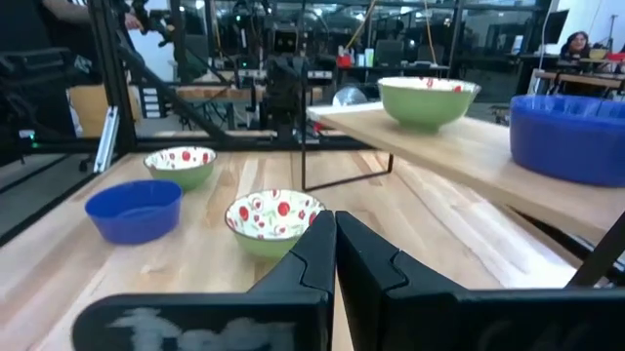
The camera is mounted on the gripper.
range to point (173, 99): 27.8 inches
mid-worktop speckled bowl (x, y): (271, 214)
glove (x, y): not in this picture
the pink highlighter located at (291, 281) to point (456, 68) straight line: not in the image
